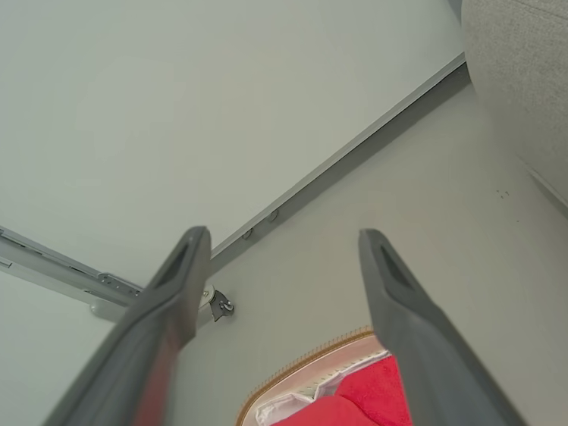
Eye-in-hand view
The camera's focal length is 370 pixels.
Q1. Depth-wise, which is further back, point column 396, row 416 or point column 318, row 79?
A1. point column 318, row 79

Q2. What's the distance from my viewpoint to point column 558, row 226? Roughly is fine.
A2. 49 cm

Q3. Which has more distance from the camera: point column 311, row 133 or point column 523, row 292?
A3. point column 311, row 133

Q4. What distance separates point column 46, row 7 from the camera? Roughly is fine.
A4. 53 cm

Q5. Give me the range from the camera to point column 347, row 119. Roughly is fine.
A5. 72 cm

